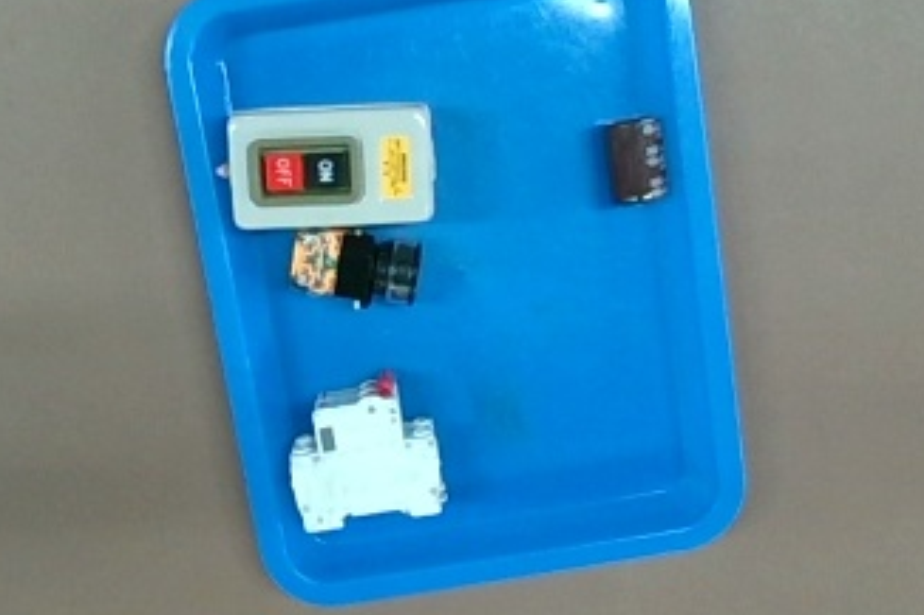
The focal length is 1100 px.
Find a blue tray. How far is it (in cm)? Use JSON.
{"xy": [559, 347], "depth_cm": 60.8}
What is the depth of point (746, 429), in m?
0.62
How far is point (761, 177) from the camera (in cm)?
59.2
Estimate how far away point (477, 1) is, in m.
0.57
